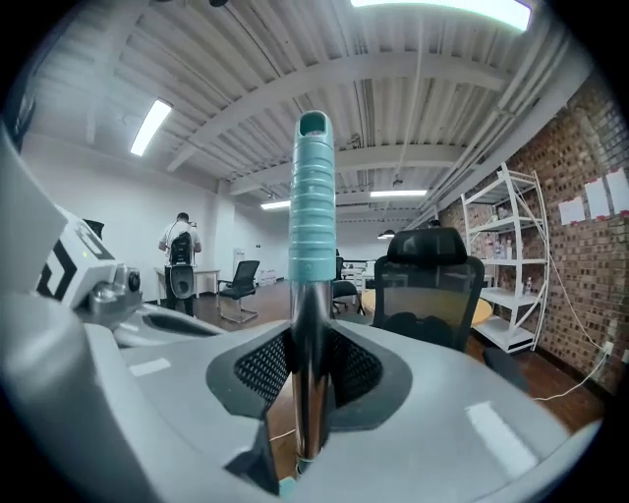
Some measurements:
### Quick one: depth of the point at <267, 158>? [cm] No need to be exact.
260

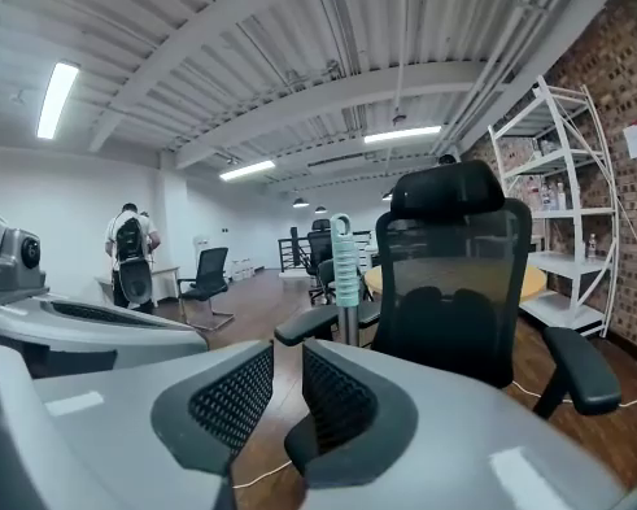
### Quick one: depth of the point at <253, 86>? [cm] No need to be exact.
185

